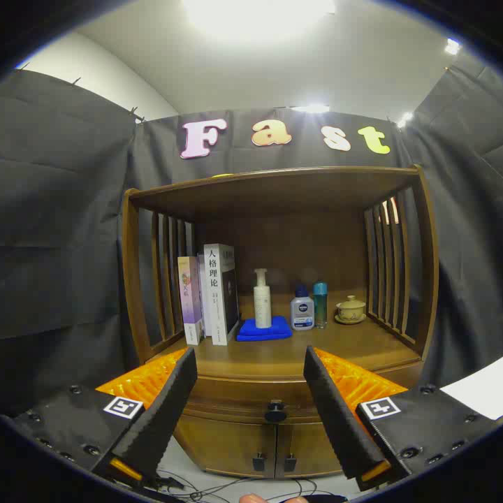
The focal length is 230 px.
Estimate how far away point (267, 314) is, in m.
0.58
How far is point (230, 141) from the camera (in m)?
1.07
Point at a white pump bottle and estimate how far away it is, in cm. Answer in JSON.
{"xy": [261, 290], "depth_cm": 59.1}
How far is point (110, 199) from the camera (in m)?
0.95
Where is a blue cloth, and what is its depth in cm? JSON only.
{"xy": [249, 332], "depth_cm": 53.3}
